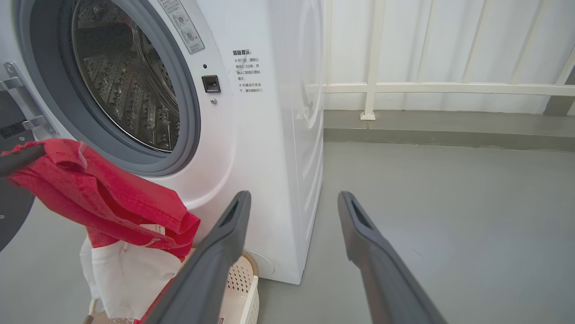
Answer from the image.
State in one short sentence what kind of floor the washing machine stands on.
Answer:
It stands on a smooth, plain grey floor.
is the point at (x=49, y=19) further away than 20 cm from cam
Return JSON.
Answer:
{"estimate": true}
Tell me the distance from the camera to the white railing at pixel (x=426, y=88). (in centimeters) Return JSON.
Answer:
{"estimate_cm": 89.7}
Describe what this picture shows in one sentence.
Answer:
A red and white piece of fabric hangs from a dark gripper in front of an open white front-loading washing machine, with a light-coloured basket below and a white railing behind.
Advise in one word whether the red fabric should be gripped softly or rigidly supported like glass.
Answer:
Softly
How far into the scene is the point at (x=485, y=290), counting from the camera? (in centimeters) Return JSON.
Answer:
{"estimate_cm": 42.6}
